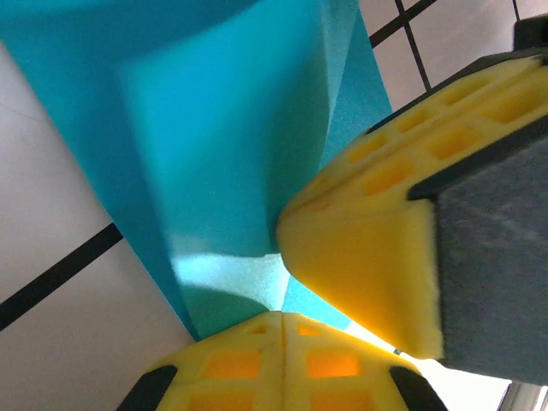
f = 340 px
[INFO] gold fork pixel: not in this picture
